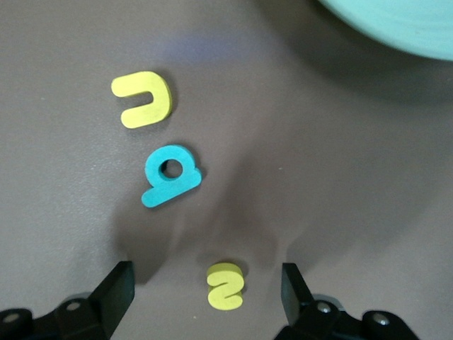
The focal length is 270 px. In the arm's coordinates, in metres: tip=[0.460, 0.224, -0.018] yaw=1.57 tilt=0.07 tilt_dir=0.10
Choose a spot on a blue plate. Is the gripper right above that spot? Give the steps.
Blue plate: pixel (414, 26)
Where the gripper would land: (210, 270)
Gap right in the image ≈ 0.092 m
Gap up in the image ≈ 0.128 m
Image right, in the arm's axes = (cos(yaw), sin(yaw)) = (cos(1.57), sin(1.57)) = (0.001, 1.000)
Image up, in the arm's axes = (-sin(yaw), cos(yaw)) = (-1.000, 0.001)
Move = gap right × image right + gap up × image up = 0.092 × (0.001, 1.000) + 0.128 × (-1.000, 0.001) = (-0.128, 0.092) m
New position = tip + move = (0.460, 0.224) + (-0.128, 0.092) = (0.332, 0.316) m
Length of the move = √((-0.128)² + 0.092²) = 0.158 m
Lined up (within 0.02 m)? 0.158 ≥ 0.02, so no
